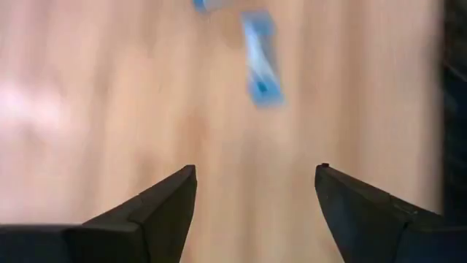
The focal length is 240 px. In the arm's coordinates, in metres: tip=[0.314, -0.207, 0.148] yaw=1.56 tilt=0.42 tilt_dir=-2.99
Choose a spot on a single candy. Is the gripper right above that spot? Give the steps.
Single candy: at (260, 62)
Going straight down, the gripper lands at: (255, 160)
Gap right in the picture: about 0.006 m
Gap up in the picture: about 0.105 m
Picture right, in the arm's axes = (cos(yaw), sin(yaw)) = (cos(1.56), sin(1.56)) = (0.011, 1.000)
Picture up, in the arm's axes = (-sin(yaw), cos(yaw)) = (-1.000, 0.011)
Move = gap right * picture right + gap up * picture up = 0.006 * (0.011, 1.000) + 0.105 * (-1.000, 0.011) = (-0.105, 0.007) m
Goal = tip + move = (0.314, -0.207) + (-0.105, 0.007) = (0.209, -0.200) m
Length of the move = sqrt((-0.105)^2 + 0.007^2) = 0.105 m
Lined up (within 0.02 m)? 0.105 >= 0.02, so no
